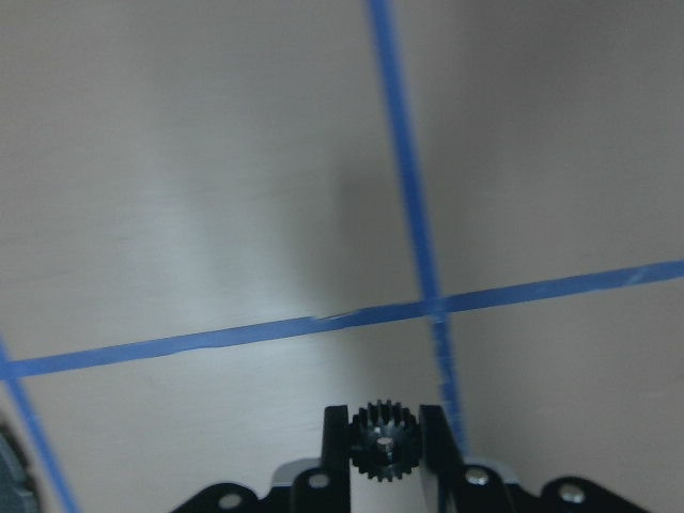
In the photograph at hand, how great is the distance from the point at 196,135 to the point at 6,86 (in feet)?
0.298

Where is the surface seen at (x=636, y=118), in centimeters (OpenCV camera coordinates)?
(13.7, -6.6, 23.2)

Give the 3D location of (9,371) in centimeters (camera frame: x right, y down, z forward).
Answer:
(-18.9, 6.4, 27.8)

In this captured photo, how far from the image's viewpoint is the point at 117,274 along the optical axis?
25.9 centimetres

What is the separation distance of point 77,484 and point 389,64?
0.301 meters

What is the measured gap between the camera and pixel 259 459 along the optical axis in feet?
0.962

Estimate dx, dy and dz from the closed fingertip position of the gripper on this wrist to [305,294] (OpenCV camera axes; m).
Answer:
(-0.033, -0.038, 0.101)

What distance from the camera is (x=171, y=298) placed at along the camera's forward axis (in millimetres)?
263

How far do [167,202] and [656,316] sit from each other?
261mm

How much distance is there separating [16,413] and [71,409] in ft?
0.106

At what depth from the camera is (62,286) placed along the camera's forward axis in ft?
0.860

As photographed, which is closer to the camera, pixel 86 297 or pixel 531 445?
pixel 86 297

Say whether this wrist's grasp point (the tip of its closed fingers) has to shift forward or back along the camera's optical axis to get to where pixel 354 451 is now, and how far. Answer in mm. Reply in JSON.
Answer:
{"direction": "back", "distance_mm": 25}

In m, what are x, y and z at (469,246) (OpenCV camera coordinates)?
(0.064, -0.006, 0.252)

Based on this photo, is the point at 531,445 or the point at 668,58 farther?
the point at 531,445

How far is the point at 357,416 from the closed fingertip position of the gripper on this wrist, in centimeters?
1.5

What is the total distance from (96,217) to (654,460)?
0.340m

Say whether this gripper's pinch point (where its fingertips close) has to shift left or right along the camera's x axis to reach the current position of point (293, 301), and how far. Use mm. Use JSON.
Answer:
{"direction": "left", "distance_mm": 40}

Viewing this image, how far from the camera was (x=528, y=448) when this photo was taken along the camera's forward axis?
288 millimetres

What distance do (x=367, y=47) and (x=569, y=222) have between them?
130 mm

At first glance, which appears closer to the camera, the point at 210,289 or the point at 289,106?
the point at 289,106

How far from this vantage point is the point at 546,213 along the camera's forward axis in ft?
0.808

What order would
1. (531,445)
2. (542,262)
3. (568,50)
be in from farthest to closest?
(531,445) > (542,262) > (568,50)

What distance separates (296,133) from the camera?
237mm

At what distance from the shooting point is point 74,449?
0.962 ft

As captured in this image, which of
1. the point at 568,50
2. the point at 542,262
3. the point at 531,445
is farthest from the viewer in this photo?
the point at 531,445

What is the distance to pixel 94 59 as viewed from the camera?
0.749 feet
